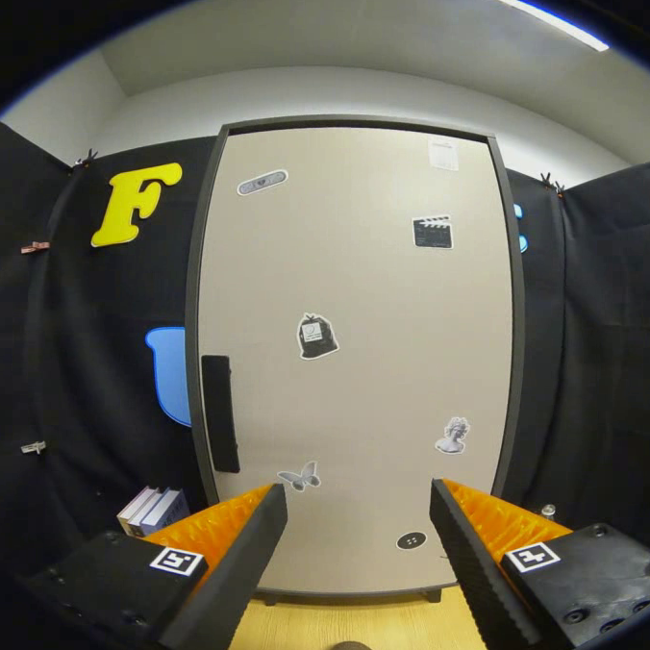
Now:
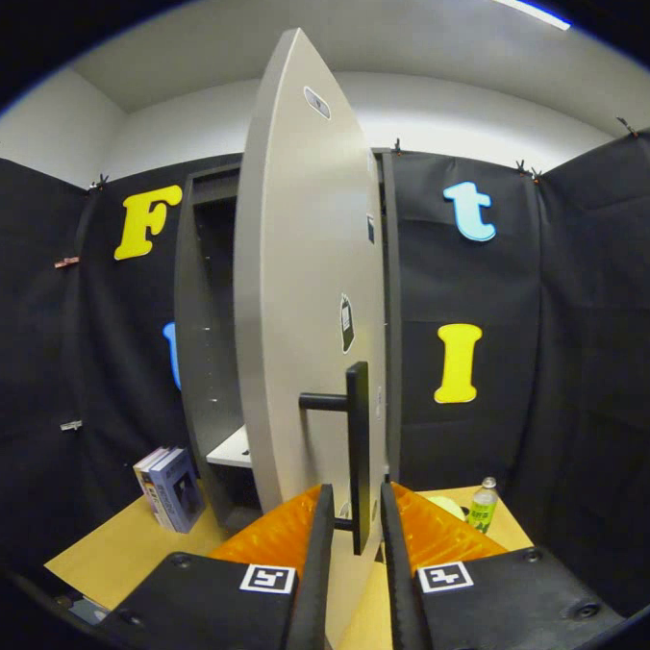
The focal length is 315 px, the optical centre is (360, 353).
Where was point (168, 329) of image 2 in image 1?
[154, 335]
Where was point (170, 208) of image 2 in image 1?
[166, 188]
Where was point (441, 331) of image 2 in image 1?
hidden
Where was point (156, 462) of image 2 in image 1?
[146, 512]
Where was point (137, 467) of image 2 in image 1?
[123, 518]
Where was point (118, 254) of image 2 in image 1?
[96, 240]
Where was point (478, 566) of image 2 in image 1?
on the gripper
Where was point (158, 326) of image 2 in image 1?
[141, 331]
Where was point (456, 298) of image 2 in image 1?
hidden
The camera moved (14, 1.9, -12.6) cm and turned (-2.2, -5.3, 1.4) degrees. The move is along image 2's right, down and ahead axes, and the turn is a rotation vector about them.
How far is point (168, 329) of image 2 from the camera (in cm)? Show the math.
Match in image 1: (154, 335)
Lens distortion: too large to triangulate
Depth: about 82.0 cm
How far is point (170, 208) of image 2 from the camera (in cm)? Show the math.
Match in image 1: (166, 188)
Lens distortion: too large to triangulate
Depth: about 77.5 cm
